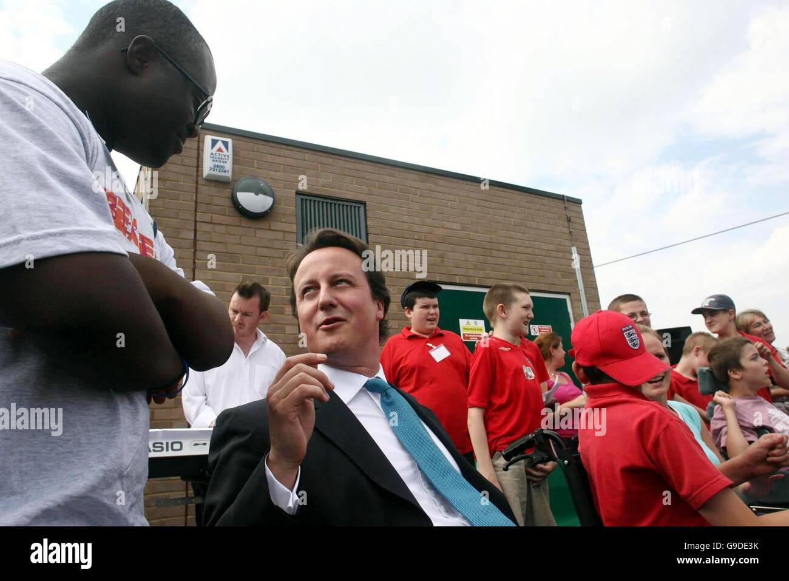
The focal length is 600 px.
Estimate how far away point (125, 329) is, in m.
0.814
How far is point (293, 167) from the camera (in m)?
4.065
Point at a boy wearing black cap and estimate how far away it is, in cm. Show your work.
Position in the image: (431, 364)
Endpoints: (406, 286), (471, 463)
Size in pixels = √((471 − 406)² + (463 − 286)²) = 189 px
True size ≈ 87.3 cm
Depth = focal length × true size / size in pixels = 600 × 87.3 / 189 = 277.1 cm
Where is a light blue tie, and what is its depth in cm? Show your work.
Position in the image: (436, 459)
Endpoints: (369, 379), (491, 526)
Size in pixels = √((491 − 369)² + (526 − 379)²) = 191 px
True size ≈ 42.9 cm
Depth = focal length × true size / size in pixels = 600 × 42.9 / 191 = 134.8 cm
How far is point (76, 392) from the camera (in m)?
0.850
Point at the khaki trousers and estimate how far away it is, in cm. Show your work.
Position in the image: (524, 494)
Endpoints: (494, 454), (547, 526)
Size in pixels = √((547 − 494)² + (526 − 454)²) = 89 px
True size ≈ 34.9 cm
Depth = focal length × true size / size in pixels = 600 × 34.9 / 89 = 235.3 cm
